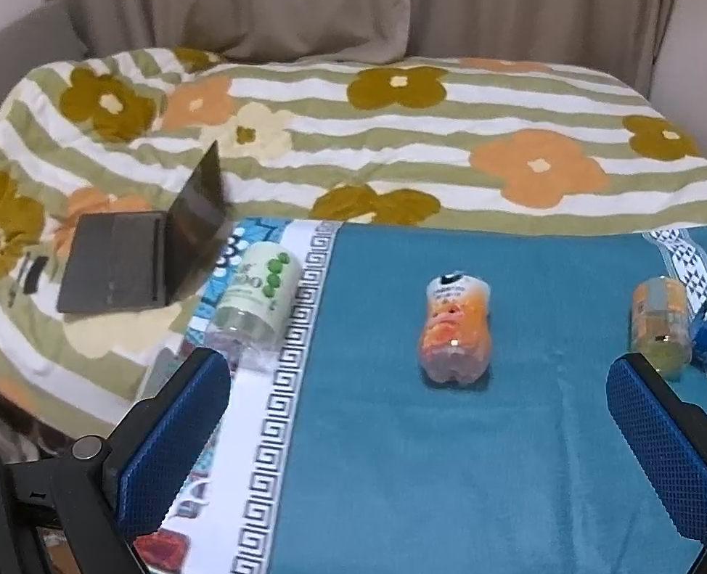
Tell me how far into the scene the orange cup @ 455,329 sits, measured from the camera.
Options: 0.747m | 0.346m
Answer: 0.346m
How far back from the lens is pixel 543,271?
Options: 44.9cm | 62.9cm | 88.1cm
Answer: 44.9cm
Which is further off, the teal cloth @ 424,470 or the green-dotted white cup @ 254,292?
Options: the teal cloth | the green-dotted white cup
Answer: the green-dotted white cup
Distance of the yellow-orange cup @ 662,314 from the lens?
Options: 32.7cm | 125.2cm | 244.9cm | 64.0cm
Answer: 32.7cm
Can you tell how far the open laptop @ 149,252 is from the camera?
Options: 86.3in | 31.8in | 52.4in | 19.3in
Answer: 31.8in
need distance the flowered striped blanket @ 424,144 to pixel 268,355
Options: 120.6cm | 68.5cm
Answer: 68.5cm
